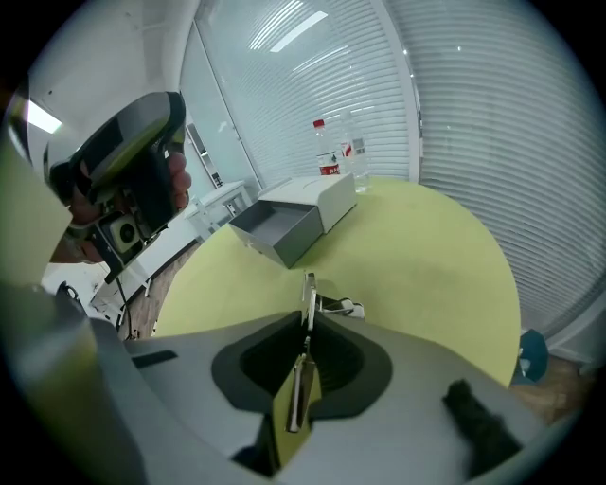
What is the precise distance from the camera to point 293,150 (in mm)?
710

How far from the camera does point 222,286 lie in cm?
27.6

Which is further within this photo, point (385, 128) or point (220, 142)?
point (220, 142)

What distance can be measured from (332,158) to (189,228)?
10.011ft

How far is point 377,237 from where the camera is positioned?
0.828ft

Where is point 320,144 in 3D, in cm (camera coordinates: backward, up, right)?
(-39.5, 30.8, 4.7)

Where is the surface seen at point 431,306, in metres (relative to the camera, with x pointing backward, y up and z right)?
(-0.135, -0.079, 0.157)

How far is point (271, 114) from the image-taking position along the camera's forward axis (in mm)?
617

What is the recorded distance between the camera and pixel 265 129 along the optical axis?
2.359 ft

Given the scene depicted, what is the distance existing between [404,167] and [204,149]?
3.187m

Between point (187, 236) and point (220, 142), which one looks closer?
point (220, 142)

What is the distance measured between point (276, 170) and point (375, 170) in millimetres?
672

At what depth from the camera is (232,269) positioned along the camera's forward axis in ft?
1.018

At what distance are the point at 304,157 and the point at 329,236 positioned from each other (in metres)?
0.601

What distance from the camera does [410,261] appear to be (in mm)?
192

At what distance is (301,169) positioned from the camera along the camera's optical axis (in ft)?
2.518

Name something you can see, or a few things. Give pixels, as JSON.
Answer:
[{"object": "box", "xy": [293, 223]}]

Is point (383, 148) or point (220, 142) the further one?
point (220, 142)
